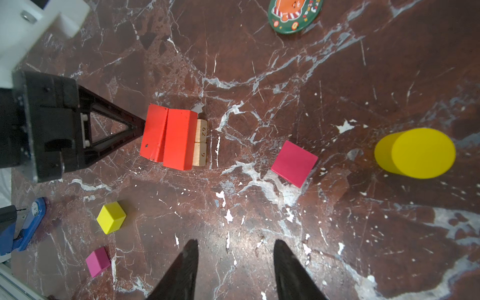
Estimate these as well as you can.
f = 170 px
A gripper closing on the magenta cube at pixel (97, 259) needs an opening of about 0.03 metres.
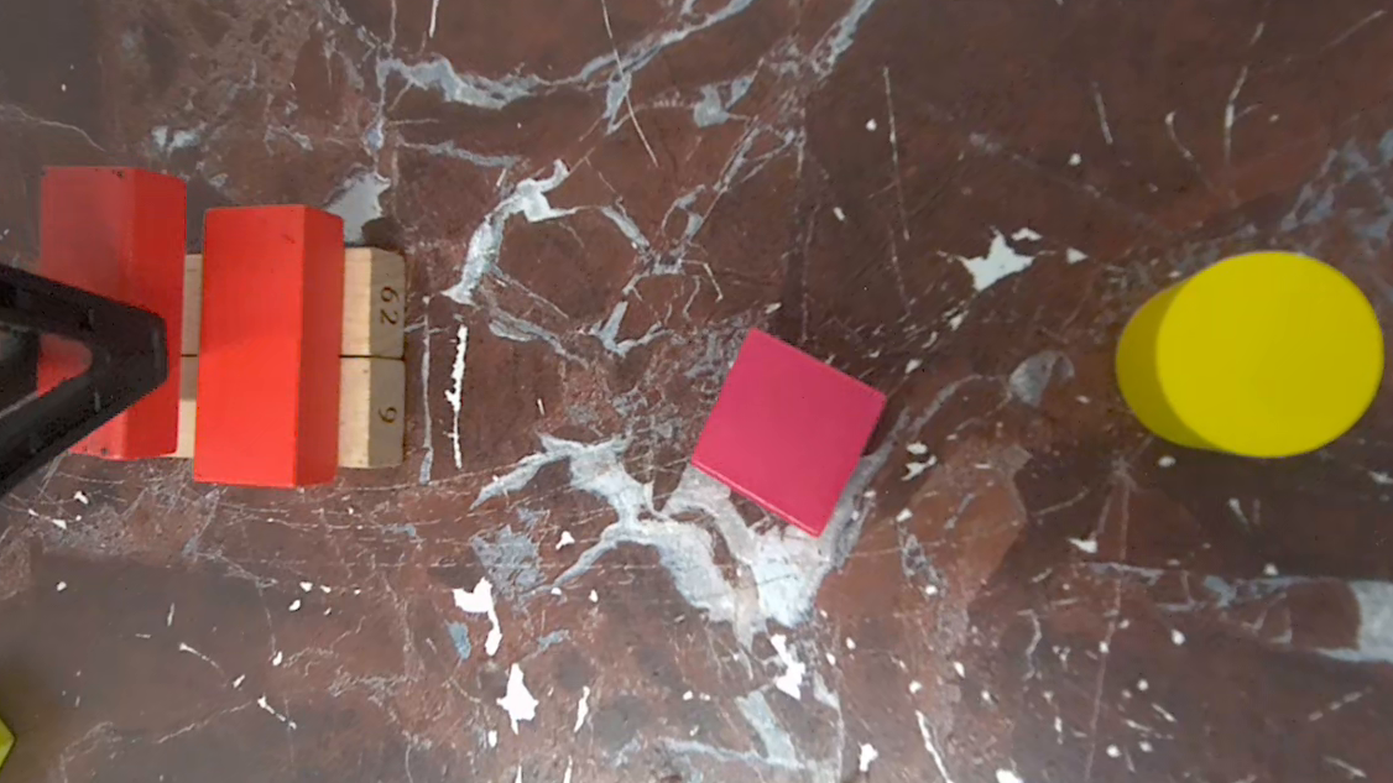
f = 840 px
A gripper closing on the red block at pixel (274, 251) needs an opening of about 0.03 metres.
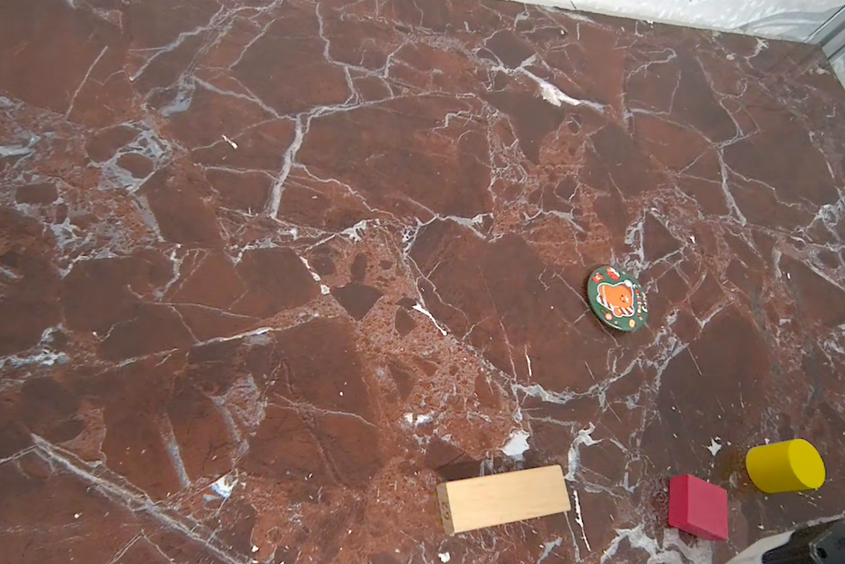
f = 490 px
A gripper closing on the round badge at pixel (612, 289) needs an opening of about 0.05 metres.
